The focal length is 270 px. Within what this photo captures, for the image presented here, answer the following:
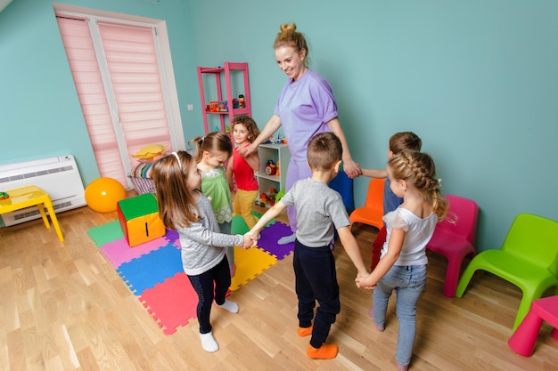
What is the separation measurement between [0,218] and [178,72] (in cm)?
276

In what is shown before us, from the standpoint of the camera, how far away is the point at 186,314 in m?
1.70

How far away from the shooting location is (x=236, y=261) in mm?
2188

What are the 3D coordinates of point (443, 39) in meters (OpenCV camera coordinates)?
(1.12, -0.99, 1.85)

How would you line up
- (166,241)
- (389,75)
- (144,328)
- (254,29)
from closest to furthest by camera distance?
(144,328) < (389,75) < (166,241) < (254,29)

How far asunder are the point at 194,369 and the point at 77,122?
129 inches

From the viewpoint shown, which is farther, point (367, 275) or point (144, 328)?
point (144, 328)

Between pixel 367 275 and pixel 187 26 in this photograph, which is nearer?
pixel 367 275

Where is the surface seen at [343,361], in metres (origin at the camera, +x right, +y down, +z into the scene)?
(0.33, 0.89, 1.38)

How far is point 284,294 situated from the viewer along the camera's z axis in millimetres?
1845

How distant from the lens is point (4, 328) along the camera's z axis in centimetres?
165

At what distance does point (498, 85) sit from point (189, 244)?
208 cm

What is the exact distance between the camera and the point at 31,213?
3037 mm

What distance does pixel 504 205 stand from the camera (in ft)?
6.19

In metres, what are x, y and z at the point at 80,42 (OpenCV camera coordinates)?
(-2.45, -1.77, 3.37)

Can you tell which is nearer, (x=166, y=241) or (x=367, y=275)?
(x=367, y=275)

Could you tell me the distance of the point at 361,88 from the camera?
2330 mm

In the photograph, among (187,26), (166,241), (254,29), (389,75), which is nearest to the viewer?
(389,75)

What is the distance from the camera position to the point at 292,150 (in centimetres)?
200

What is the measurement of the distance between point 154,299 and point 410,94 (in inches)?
93.3

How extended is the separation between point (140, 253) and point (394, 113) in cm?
245

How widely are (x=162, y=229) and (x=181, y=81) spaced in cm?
251

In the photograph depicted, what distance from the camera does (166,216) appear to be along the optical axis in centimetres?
121
